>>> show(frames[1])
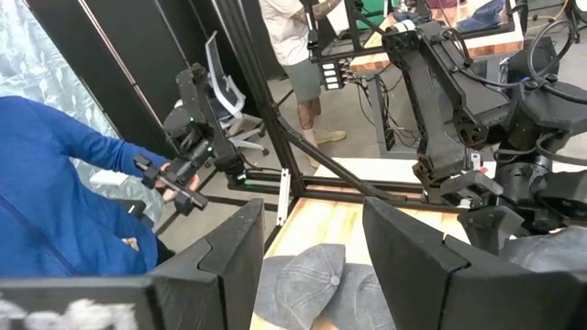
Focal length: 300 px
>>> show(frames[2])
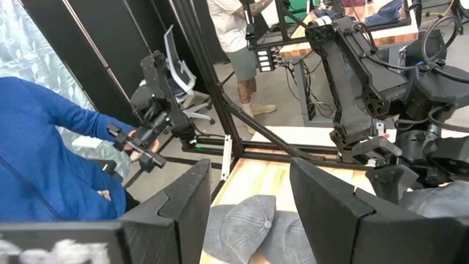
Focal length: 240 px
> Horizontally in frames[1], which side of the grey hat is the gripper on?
left
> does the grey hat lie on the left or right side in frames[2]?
right
